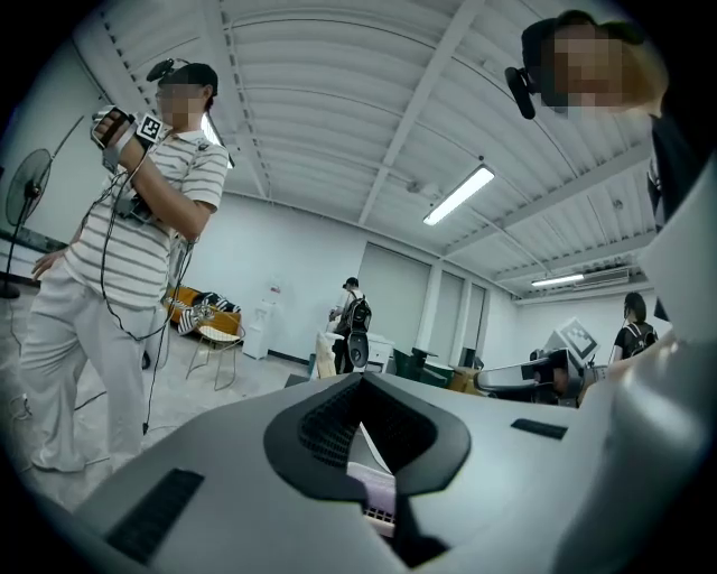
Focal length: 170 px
Operator: Give me the range from the camera to the spot at (x=397, y=318). Round it. Don't use digits.
Robot: Three hundred twenty-one centimetres.
Operator: Report the depth value at the spot at (x=512, y=314). Round it. Don't use digits.
Robot: Three hundred seventy-five centimetres.
Operator: Which one is farther, camera-wise: the spot at (x=253, y=175) or the spot at (x=412, y=172)?
Robot: The spot at (x=253, y=175).
Operator: How far off is the spot at (x=407, y=318) from whoever took this picture? Round it. Don't use digits.
Robot: Three hundred twenty-six centimetres.
Operator: Estimate depth: the spot at (x=458, y=323). Round it. Don't use digits.
Robot: Three hundred forty-six centimetres.
Operator: What's the straight distance from the spot at (x=512, y=314) over to the spot at (x=407, y=318)? Round it. Don't use digits.
Robot: Three hundred forty-one centimetres.
Operator: Range to the spot at (x=375, y=260)? Round it. Don't use digits.
Robot: Three hundred twenty-five centimetres.
Operator: Measure how far the spot at (x=253, y=175) and the spot at (x=375, y=260) are from each other. Round it. Don't use digits.
Robot: Two hundred sixty-two centimetres.
